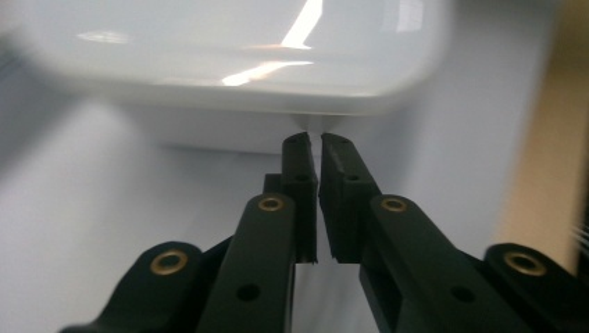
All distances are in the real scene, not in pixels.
### how far between the spot at (511, 86) and the spot at (450, 131)
Use a full sentence.
A string stretched from the spot at (511, 86) to the spot at (450, 131) would measure 0.054 m.

### Distance of the spot at (382, 242) from camera < 0.1 m?
yes

### Which lies at the greater depth: the spot at (185, 261) or the spot at (511, 86)? Use a full sentence.
In terms of distance to the camera, between the spot at (185, 261) and the spot at (511, 86) the larger belongs to the spot at (511, 86).

### How much distance separates the camera from the spot at (450, 131)? Use a full sentence.
In camera coordinates, the spot at (450, 131) has a depth of 0.154 m.

